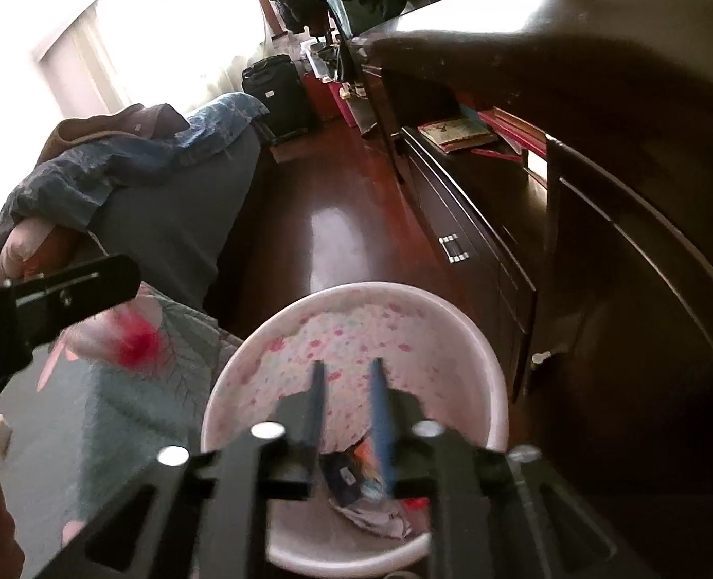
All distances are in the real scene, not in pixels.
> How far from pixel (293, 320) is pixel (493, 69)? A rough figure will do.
26 cm
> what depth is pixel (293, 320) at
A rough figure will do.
27 cm
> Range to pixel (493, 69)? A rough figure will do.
17 cm
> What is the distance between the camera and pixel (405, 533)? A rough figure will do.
27 cm
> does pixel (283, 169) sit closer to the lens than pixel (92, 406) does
no
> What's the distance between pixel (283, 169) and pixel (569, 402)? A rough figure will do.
202 cm
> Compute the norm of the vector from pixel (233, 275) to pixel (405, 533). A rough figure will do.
107 cm
